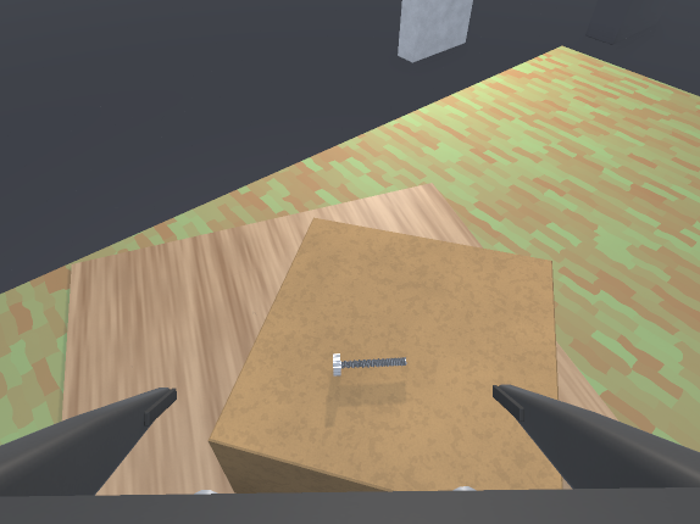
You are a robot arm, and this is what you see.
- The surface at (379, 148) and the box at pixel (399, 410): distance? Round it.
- approximately 31 cm
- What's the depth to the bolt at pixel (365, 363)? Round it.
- approximately 21 cm
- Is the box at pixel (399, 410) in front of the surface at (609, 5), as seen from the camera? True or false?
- true
